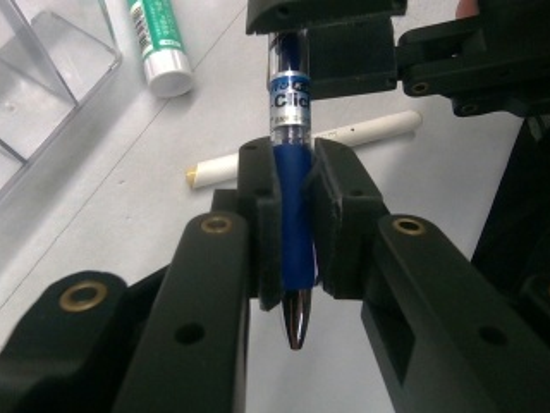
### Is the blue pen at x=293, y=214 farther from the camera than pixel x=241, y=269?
Yes

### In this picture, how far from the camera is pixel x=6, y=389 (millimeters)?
Approximately 41 mm

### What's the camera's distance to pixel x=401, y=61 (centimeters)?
Approximately 15.9 cm

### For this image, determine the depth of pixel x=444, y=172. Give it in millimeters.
Approximately 236 mm

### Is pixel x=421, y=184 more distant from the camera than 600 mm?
No

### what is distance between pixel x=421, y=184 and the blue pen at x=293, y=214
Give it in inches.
Approximately 5.9 in

